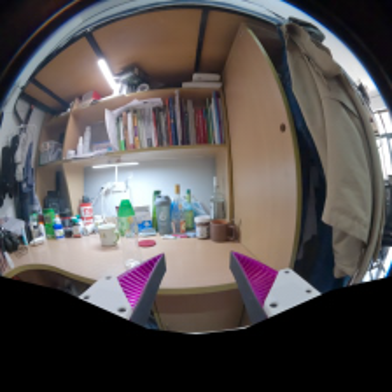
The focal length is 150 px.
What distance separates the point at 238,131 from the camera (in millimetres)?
619

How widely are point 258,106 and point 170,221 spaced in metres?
0.69

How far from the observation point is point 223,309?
1.733 feet

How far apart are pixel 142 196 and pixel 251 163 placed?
0.82 meters

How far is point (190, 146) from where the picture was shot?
28.30 inches

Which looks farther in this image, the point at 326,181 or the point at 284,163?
the point at 284,163

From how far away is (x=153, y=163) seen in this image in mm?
1078

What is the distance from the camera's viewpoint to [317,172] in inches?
10.47

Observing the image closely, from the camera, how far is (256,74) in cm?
35.7

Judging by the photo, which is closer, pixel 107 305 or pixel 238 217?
pixel 107 305

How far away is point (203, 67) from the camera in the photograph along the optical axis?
0.66 metres

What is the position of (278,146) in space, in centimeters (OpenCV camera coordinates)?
(21.7, -12.9, 34.4)

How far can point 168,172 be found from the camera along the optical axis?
1.09 meters

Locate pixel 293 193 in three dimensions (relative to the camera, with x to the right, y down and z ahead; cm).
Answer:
(22.7, -0.4, 30.7)

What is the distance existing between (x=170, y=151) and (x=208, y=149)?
0.651 ft

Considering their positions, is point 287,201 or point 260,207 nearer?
point 287,201

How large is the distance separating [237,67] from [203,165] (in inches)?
28.80
